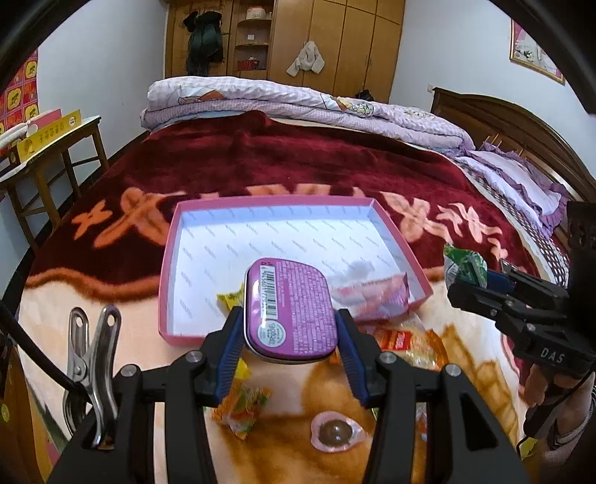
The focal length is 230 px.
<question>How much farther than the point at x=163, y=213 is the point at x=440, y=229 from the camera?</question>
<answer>Around 7.9 cm, I think.</answer>
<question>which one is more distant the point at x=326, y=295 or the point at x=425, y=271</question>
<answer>The point at x=425, y=271 is more distant.</answer>
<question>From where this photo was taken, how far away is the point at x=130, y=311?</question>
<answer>The point at x=130, y=311 sits about 19.2 cm away.</answer>
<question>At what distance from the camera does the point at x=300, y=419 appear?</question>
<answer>It's about 15.4 cm away.</answer>
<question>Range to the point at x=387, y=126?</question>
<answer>96.9 cm, roughly.</answer>
